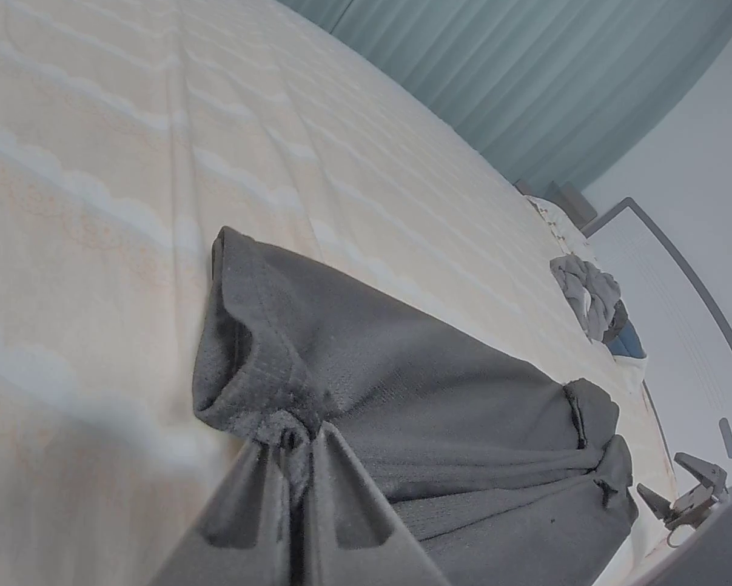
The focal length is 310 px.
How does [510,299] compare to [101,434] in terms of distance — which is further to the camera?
[510,299]

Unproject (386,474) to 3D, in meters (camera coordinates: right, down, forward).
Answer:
(0.011, 0.078, 0.129)

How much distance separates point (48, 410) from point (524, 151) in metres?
2.017

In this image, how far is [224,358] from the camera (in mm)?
99

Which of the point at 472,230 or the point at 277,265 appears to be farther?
the point at 472,230

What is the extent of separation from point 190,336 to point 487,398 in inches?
7.41

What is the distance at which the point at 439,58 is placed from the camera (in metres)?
1.264

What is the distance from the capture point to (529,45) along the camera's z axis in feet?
3.911

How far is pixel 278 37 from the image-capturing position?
1.432 ft

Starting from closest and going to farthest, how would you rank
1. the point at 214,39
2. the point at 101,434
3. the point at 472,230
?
the point at 101,434 < the point at 214,39 < the point at 472,230

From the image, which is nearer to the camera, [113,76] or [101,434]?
[101,434]

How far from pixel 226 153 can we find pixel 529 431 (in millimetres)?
296

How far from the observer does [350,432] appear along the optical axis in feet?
0.414

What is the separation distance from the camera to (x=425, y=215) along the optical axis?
342mm

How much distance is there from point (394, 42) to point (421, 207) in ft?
4.447

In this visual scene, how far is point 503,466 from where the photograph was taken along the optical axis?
18.7 cm

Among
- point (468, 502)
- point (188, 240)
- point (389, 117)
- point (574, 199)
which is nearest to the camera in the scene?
point (188, 240)

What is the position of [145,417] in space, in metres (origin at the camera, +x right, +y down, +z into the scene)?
(-0.066, 0.041, 0.079)

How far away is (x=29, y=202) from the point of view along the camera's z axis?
0.241 ft

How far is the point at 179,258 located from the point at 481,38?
66.95 inches

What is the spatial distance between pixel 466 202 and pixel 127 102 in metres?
0.487

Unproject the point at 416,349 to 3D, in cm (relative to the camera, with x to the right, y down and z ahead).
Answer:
(2.7, 2.9, 16.6)

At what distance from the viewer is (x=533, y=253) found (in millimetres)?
704
